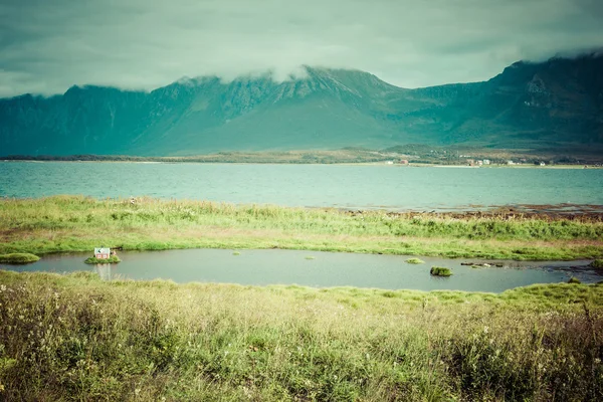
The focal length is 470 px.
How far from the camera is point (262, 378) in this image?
9.64 meters

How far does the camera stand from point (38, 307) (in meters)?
12.2

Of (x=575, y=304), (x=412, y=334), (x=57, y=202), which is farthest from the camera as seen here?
(x=57, y=202)

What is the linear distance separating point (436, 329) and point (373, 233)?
3441 cm

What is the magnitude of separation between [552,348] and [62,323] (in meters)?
11.8

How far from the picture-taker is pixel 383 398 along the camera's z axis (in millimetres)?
8820

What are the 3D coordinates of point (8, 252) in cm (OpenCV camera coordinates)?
(-2135, 377, 3397)

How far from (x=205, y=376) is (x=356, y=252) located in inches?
1199

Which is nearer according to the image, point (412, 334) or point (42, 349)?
point (42, 349)

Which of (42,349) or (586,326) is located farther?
(586,326)

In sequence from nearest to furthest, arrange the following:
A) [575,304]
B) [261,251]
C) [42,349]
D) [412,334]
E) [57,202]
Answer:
1. [42,349]
2. [412,334]
3. [575,304]
4. [261,251]
5. [57,202]

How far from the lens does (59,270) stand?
1155 inches

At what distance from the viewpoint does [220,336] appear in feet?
37.5

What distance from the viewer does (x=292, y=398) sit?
29.3ft

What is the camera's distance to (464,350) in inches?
437

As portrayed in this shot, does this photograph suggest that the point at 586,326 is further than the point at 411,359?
Yes

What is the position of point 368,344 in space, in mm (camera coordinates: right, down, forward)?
(1584, 3394, 11047)

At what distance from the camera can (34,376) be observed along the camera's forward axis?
8797 millimetres

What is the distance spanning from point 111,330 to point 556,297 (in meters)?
21.2

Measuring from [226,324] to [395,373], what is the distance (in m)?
4.64

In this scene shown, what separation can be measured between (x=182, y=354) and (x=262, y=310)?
5.34 m

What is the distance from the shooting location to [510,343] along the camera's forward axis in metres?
10.9

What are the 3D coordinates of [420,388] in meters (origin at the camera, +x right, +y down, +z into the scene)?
(2.38, 3.75, 9.34)
